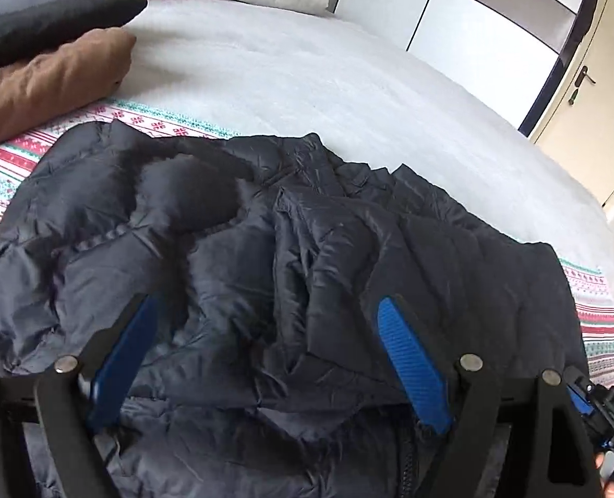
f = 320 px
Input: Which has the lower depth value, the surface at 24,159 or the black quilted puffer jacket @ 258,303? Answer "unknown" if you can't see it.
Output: the black quilted puffer jacket @ 258,303
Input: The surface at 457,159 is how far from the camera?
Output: 496 mm
